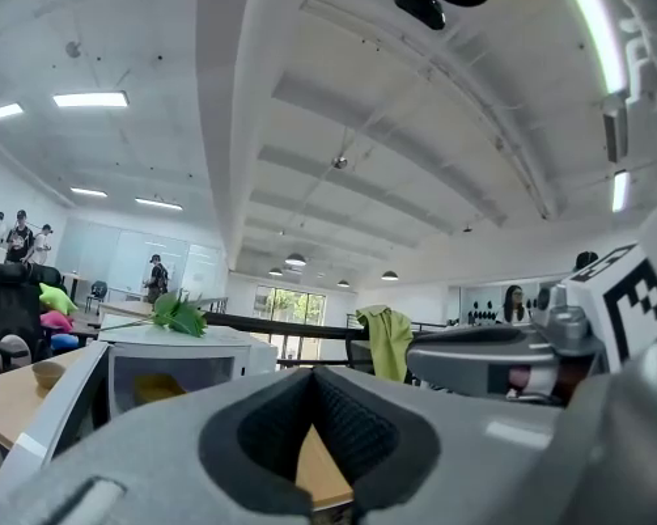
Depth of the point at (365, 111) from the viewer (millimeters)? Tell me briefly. In this image, the depth of the point at (365, 111) is roughly 2245 millimeters.
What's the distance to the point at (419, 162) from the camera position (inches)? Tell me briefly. In this image, the depth of the point at (419, 162) is roughly 111.2 inches.
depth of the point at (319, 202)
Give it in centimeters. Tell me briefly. The camera is separated from the point at (319, 202) by 465.1 centimeters.
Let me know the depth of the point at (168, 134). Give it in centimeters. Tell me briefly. The point at (168, 134) appears at a camera distance of 250.3 centimeters.
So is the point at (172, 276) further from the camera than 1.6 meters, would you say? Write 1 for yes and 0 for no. 1
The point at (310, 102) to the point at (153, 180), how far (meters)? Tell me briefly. distance from the point at (310, 102) to the point at (153, 180) is roughly 4.259 meters
